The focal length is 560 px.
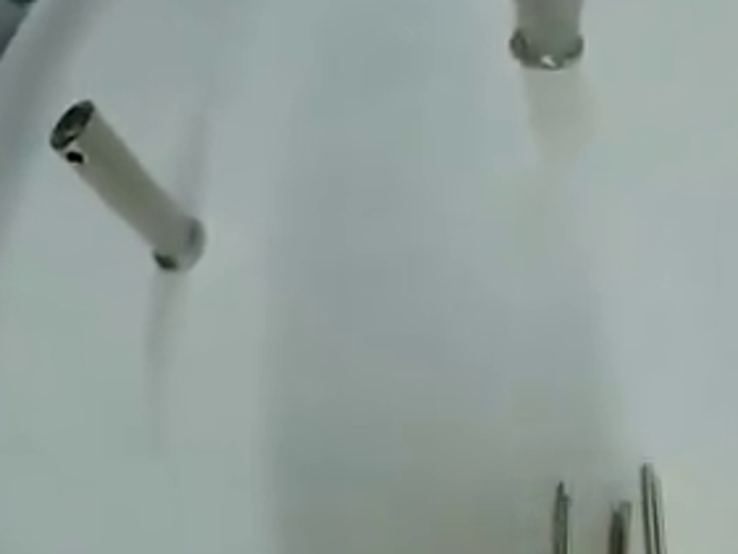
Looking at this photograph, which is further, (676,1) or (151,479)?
(676,1)

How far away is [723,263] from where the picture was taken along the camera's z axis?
135mm

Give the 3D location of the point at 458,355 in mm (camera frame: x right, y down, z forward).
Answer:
(23, 20, 140)

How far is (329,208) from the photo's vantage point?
167 millimetres

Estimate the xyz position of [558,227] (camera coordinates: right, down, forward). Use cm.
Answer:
(5.2, -1.5, 15.0)

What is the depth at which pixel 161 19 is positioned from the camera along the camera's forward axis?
0.778 feet

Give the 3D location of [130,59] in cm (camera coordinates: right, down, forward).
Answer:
(-11.7, -10.0, 22.8)

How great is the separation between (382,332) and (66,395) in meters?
0.109

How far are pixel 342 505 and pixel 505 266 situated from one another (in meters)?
0.076

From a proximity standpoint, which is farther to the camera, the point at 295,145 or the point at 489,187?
the point at 295,145

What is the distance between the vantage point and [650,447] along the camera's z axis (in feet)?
0.392

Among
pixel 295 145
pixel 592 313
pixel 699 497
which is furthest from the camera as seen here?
pixel 295 145

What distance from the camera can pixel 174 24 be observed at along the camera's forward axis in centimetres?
23.2

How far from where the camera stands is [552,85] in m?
0.173

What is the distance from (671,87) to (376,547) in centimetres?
17.2

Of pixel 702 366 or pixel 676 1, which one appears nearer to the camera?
pixel 702 366

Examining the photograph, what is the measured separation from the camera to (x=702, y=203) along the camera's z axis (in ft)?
0.474

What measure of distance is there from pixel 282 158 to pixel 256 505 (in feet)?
0.345

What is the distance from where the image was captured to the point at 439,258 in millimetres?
153

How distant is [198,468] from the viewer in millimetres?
142

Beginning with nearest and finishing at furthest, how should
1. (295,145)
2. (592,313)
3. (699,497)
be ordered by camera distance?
(699,497) < (592,313) < (295,145)

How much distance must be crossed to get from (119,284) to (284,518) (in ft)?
0.309

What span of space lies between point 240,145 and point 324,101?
32 millimetres
